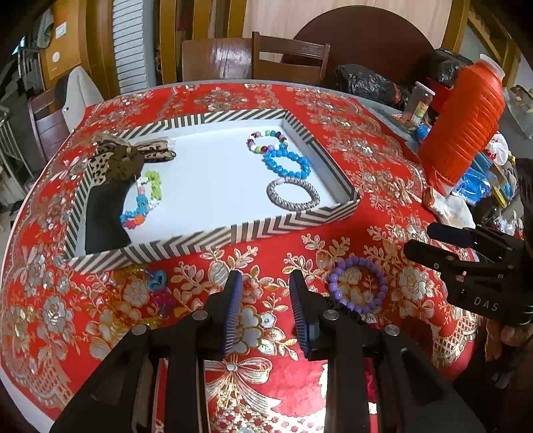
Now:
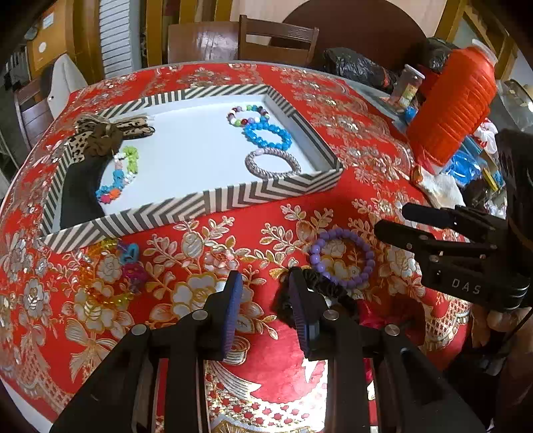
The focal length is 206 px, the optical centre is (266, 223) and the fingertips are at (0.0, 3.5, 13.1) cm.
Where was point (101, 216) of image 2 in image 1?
[128, 243]
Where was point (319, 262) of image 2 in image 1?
[336, 290]
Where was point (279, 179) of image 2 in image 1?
[302, 212]
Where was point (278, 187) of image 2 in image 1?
[300, 220]
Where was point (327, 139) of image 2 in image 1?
[344, 166]
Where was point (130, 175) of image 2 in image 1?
[154, 201]
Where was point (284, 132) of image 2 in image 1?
[302, 159]
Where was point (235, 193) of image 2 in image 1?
[260, 226]
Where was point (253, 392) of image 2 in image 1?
[273, 407]
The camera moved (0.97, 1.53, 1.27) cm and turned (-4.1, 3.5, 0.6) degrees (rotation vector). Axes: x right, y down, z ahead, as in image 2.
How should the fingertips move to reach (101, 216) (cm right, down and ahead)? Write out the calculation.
Same point in image 1: (128, 243)
Lens distortion: too large to triangulate
Depth by eye ≈ 15.0 cm
Right of the camera ≈ -16.0 cm
Down from the camera ≈ -0.7 cm
Offset = (right, down, depth) − fingertips = (-16.0, -0.7, 15.0) − (0.0, 3.5, 13.1) = (-16.0, -4.2, 1.9) cm
Would the fingertips close on that exact spot? no
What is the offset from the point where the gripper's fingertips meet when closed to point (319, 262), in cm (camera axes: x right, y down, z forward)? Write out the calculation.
Same point in image 1: (336, 290)
Lens distortion: too large to triangulate
Depth by eye ≈ 17.5 cm
Right of the camera = (x − centre x) × depth / focal length = (319 − 266) × 17.5 / 206 = 4.5 cm
Down from the camera = (y − centre y) × depth / focal length = (262 − 223) × 17.5 / 206 = 3.3 cm
Offset = (right, down, depth) − fingertips = (4.5, 3.3, 17.5) − (0.0, 3.5, 13.1) = (4.5, -0.2, 4.4) cm
Would the fingertips close on that exact spot? no
